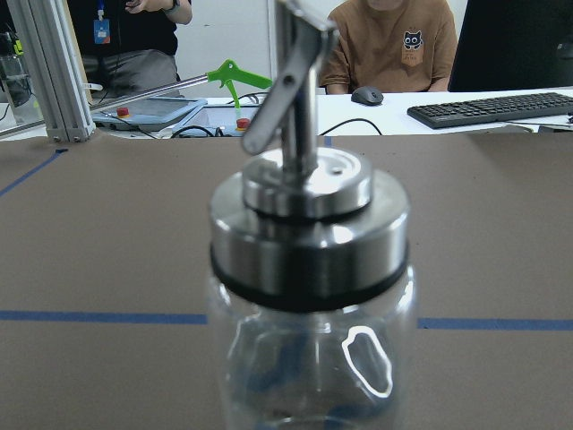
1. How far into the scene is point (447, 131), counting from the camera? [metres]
0.947 m
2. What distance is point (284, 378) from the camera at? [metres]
0.121 m
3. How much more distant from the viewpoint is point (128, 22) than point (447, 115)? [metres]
0.511 m
